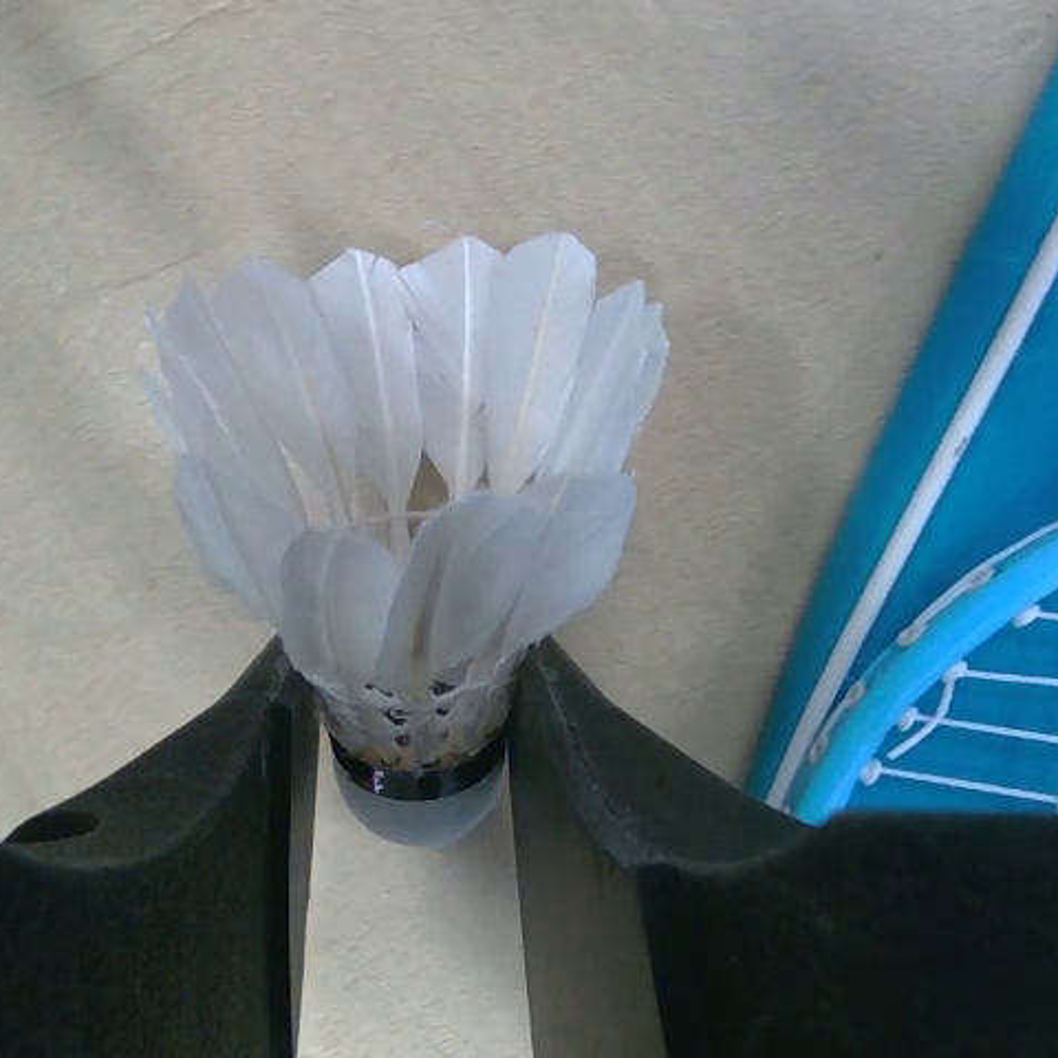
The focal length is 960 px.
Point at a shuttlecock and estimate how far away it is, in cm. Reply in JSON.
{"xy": [404, 406], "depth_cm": 14.0}
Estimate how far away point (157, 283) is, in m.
0.156
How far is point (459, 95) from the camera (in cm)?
14.2
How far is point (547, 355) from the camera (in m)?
0.136
